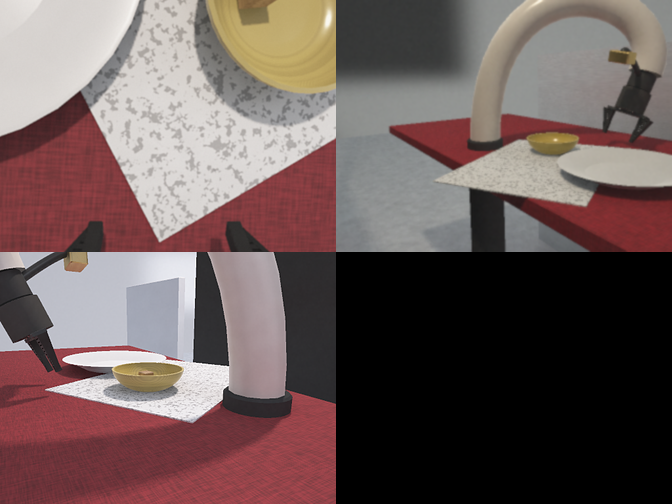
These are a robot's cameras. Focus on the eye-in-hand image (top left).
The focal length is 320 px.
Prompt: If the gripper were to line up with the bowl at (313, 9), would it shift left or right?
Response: right

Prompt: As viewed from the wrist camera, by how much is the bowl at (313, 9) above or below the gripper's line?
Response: up: 4.1 in

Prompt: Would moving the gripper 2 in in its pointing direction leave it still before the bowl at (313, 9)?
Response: yes

